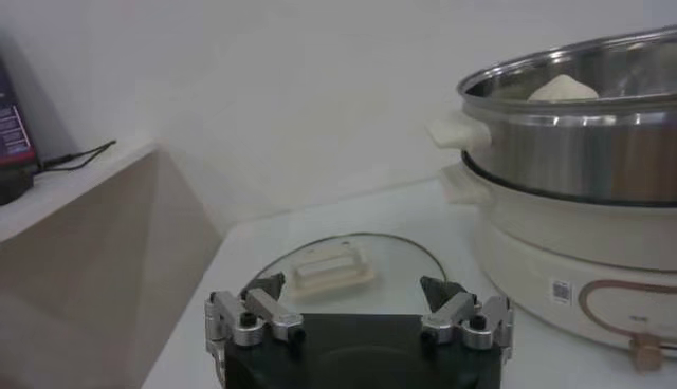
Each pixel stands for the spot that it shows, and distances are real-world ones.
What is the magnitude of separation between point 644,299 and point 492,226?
125 mm

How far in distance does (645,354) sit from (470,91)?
0.885 ft

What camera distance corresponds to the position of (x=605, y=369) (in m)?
0.28

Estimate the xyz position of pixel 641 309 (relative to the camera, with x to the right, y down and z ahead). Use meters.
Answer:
(0.224, 0.084, 0.256)

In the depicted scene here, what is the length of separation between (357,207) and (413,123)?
18.4 centimetres

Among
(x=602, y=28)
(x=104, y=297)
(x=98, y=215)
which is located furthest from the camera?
(x=104, y=297)

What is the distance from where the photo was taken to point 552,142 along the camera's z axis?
24.1cm

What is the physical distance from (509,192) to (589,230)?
6.2 centimetres

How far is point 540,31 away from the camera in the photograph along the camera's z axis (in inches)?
22.46

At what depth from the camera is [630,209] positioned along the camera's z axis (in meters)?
0.22

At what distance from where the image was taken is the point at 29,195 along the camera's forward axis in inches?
18.25

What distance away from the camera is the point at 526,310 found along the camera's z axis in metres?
0.35

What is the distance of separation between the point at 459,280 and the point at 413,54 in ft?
1.24

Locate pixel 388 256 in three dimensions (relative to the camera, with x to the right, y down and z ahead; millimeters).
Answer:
(68, 85, 486)

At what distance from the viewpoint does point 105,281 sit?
75.8cm

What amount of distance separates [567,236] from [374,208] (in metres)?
0.38

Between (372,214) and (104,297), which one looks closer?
(372,214)

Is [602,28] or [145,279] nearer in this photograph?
[602,28]

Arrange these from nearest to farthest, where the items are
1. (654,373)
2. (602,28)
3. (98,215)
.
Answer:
(654,373) < (602,28) < (98,215)

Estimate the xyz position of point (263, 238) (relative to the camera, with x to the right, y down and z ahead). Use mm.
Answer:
(-136, 76, 622)

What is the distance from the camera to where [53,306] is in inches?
30.73

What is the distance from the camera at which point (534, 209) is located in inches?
10.95

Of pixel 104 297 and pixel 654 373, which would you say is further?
pixel 104 297
